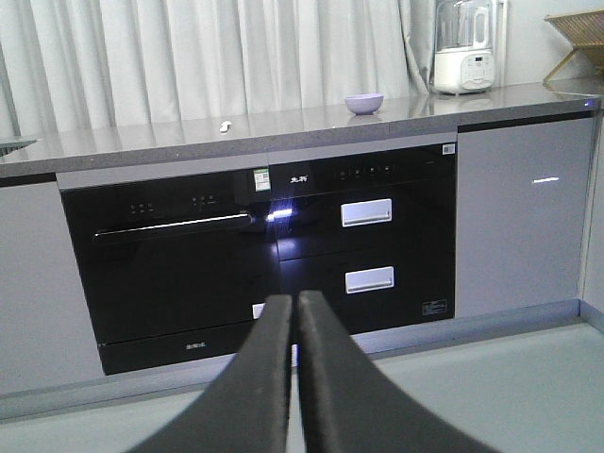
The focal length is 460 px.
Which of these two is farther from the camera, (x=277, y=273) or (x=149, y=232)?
(x=277, y=273)

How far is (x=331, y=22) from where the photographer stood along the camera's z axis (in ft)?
6.241

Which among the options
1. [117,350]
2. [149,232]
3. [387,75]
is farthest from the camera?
[387,75]

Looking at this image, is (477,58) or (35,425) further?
(477,58)

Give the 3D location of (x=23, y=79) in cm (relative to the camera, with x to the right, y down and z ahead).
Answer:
(-104.0, -49.4, 182.1)

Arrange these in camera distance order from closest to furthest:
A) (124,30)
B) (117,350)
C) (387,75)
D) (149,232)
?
(149,232), (117,350), (124,30), (387,75)

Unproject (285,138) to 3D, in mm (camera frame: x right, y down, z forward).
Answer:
(-20, -199, 1346)

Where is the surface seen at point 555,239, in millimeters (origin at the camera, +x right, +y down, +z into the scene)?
(886, 107, 1593)

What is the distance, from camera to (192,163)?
1333 mm

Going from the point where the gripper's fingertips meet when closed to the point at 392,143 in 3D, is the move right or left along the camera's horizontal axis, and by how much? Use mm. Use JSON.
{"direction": "right", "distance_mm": 300}

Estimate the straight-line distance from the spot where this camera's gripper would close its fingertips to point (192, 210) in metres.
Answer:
1.287

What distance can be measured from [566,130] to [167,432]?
167.9cm

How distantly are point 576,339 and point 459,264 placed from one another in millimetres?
498

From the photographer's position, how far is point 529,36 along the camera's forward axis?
200.7 cm

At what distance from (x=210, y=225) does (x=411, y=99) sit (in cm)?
97.7

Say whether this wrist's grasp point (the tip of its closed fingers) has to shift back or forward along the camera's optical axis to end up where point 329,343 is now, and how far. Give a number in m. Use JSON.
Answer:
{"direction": "back", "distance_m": 0.030}

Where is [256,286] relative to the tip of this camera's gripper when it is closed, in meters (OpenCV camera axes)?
(-0.114, 0.220, 1.358)

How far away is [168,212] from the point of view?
4.467 feet

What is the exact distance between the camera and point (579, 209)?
61.79 inches

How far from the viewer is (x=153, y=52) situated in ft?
5.954

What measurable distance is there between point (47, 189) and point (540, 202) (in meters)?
1.496

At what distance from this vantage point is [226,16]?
5.948 feet

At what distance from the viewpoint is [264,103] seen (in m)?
1.939

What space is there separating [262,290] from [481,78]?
1.166m

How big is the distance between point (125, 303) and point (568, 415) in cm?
130.7

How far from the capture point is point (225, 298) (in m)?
1.473

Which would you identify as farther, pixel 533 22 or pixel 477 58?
pixel 533 22
